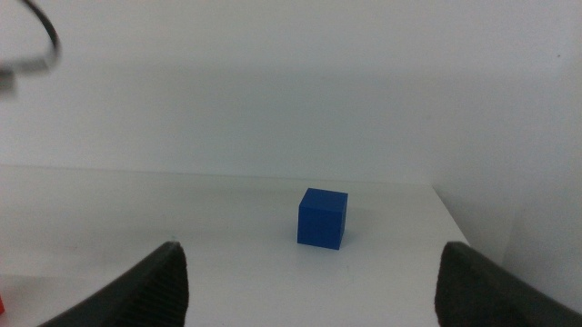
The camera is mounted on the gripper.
How should I move, left or right, to get my gripper in line with the blue cube? Reply in plain English.
Right, judging by the image.
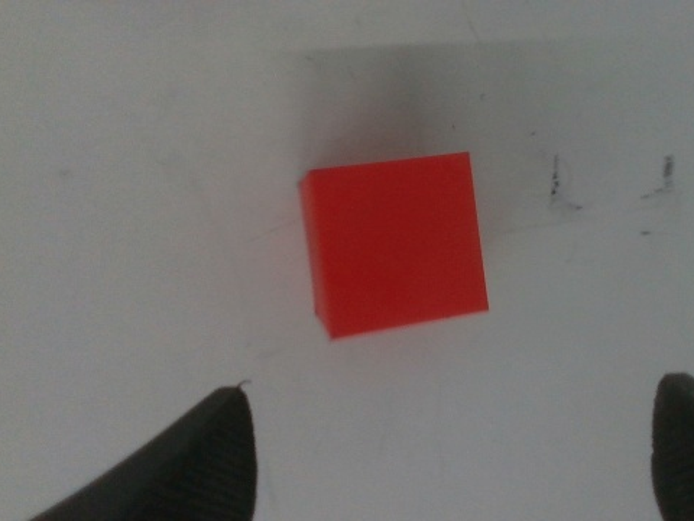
How should I move, left or right, to get my gripper in line with the red cube? Reply in plain English.
Left, judging by the image.
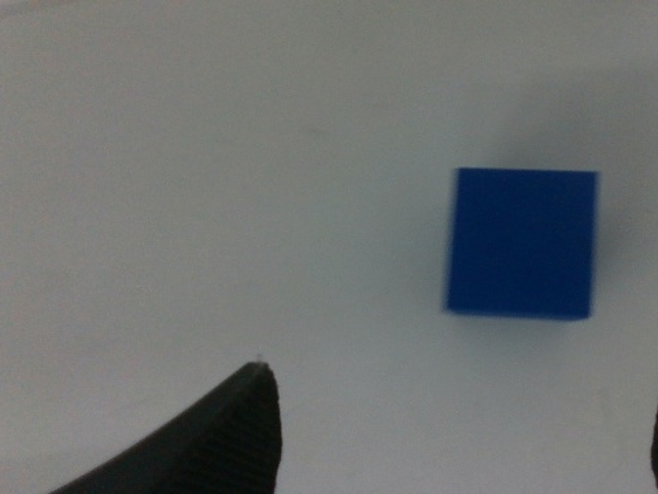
How should I move, left or right, to get my gripper in line with the blue cube? Reply in plain English.
Right, judging by the image.
